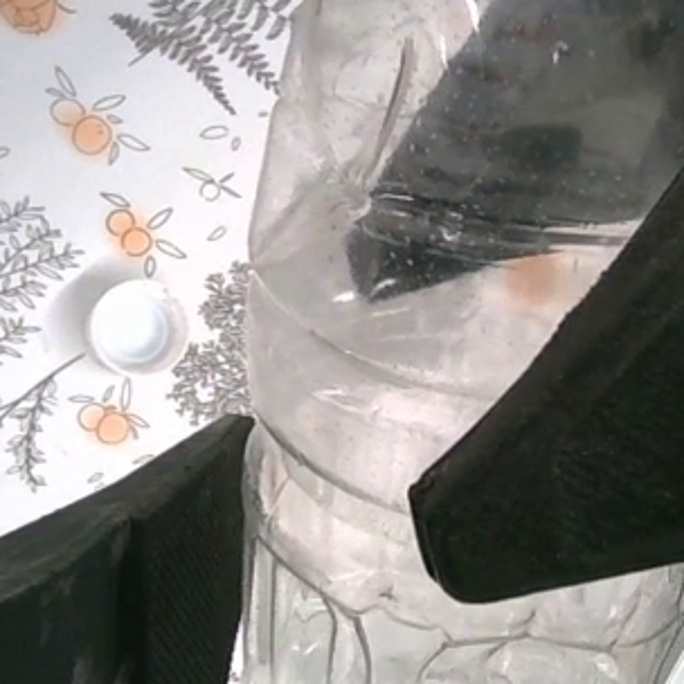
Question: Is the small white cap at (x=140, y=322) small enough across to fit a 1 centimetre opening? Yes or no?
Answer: No

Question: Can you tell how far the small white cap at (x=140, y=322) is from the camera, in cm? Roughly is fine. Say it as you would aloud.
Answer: Twenty-nine centimetres

